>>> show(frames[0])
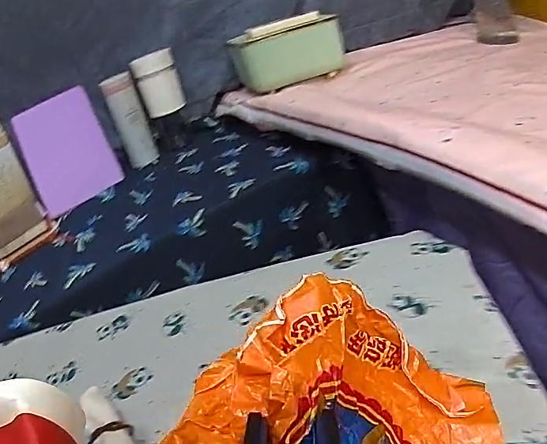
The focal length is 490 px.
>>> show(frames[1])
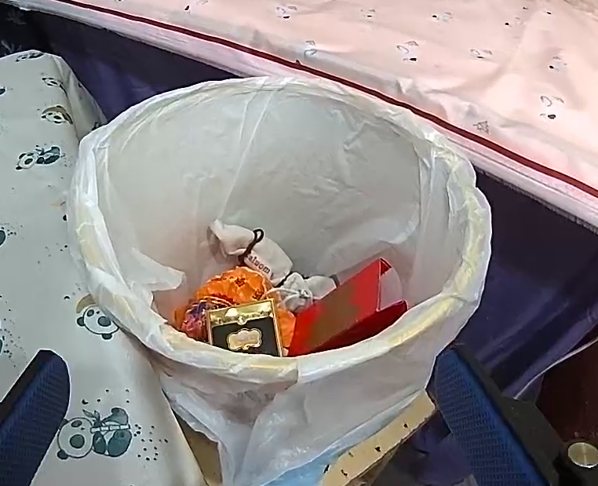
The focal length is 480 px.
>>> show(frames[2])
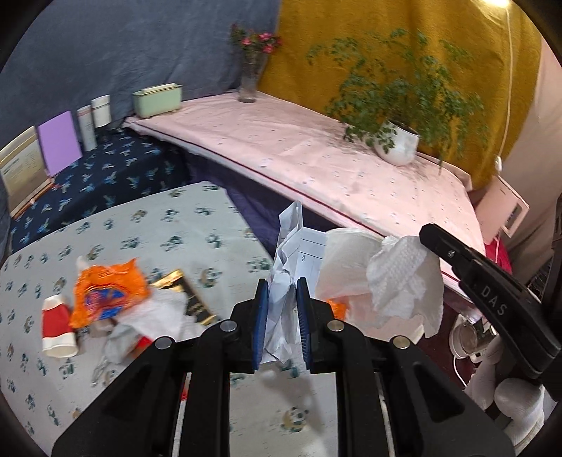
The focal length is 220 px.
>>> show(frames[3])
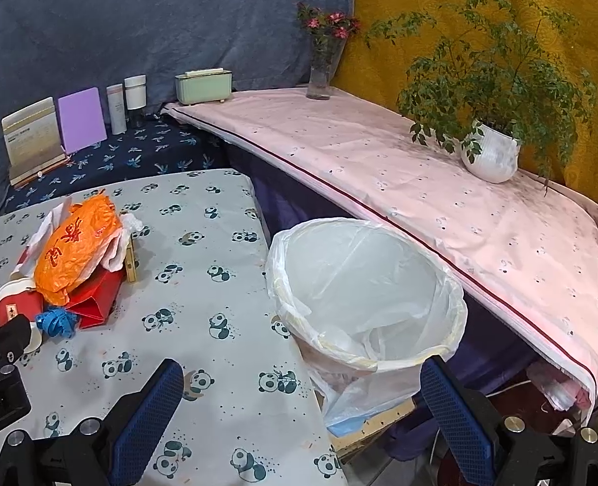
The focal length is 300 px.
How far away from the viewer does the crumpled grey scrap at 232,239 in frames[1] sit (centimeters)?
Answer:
43.4 cm
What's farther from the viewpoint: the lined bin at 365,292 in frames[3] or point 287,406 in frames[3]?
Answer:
the lined bin at 365,292 in frames[3]
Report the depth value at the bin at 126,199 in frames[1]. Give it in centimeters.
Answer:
32.3 cm
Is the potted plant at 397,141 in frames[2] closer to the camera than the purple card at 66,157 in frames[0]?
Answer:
yes
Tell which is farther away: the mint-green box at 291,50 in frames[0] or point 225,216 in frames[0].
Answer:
the mint-green box at 291,50 in frames[0]
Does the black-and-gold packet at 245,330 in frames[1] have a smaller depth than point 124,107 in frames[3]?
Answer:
yes
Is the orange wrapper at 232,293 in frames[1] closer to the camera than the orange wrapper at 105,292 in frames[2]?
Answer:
no
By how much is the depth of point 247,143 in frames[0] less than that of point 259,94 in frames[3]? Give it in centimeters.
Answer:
19.7 cm
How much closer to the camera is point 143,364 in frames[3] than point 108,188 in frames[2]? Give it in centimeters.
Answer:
22.2 cm
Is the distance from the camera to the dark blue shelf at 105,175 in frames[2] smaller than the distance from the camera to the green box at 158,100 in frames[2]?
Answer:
yes
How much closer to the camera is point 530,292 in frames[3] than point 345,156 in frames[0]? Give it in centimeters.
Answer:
43.2 cm
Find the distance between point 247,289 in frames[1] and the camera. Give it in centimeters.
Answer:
40.9 cm
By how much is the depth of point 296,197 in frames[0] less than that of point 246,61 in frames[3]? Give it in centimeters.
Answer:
34.0 cm
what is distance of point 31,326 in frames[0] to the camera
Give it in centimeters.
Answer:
57.8 cm
